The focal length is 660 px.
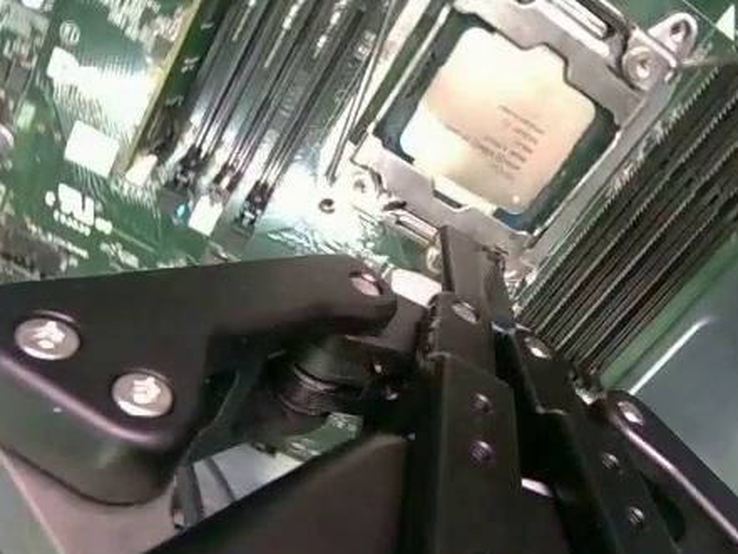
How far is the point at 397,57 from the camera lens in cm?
18.3

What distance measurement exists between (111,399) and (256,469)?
21.0 centimetres

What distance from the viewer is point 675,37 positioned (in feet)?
0.585

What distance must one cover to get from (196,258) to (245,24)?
0.244 ft

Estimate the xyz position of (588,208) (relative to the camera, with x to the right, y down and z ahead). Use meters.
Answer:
(0.067, -0.021, 0.199)

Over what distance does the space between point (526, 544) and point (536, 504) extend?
0.063 feet

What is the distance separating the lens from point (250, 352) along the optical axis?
9.4 cm

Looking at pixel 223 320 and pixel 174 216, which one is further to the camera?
pixel 174 216

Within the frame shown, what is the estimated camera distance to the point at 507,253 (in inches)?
8.08

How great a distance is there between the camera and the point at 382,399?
0.374 feet

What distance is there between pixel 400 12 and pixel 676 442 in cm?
12.7

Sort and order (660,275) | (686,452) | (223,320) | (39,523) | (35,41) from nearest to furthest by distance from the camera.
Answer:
(39,523) < (223,320) < (686,452) < (35,41) < (660,275)

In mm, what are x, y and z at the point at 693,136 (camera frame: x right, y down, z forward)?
(95, -41, 188)

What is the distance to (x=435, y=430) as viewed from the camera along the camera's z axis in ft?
0.267

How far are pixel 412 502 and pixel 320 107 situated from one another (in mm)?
139

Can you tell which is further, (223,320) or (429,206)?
(429,206)

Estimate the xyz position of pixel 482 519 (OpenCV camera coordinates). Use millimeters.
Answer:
(12, 26, 70)

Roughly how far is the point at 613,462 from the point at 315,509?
0.047 metres

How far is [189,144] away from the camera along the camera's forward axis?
0.633 ft

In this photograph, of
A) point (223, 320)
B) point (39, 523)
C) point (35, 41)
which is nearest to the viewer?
point (39, 523)

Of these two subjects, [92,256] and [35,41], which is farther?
[92,256]

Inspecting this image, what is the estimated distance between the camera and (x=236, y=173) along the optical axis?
0.649ft

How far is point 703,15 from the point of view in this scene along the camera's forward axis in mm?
175
